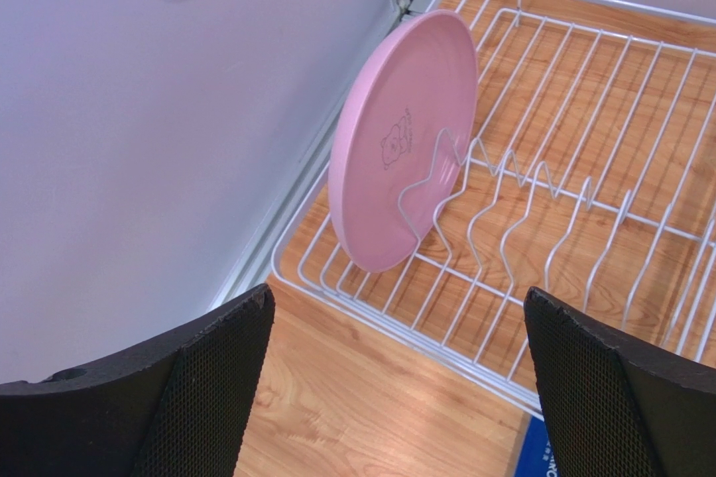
Q1. How far in front of the end effector tip, along its axis, is the pink plate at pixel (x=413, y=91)?
A1. Something like 206 mm.

Q2. How far laterally do the gripper fingers have to travel to be aligned with the pink plate?
A2. I'd say 8 mm to the right.

